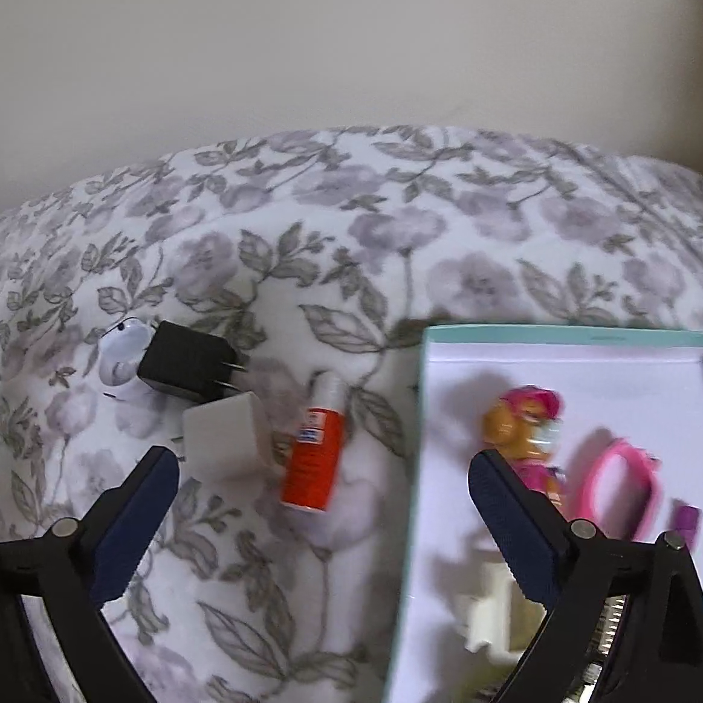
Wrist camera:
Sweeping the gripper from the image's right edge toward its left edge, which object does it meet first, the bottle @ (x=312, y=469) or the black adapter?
the bottle
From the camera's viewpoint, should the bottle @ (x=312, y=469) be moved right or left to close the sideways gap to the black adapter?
left
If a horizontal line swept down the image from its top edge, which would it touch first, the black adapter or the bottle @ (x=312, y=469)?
the black adapter
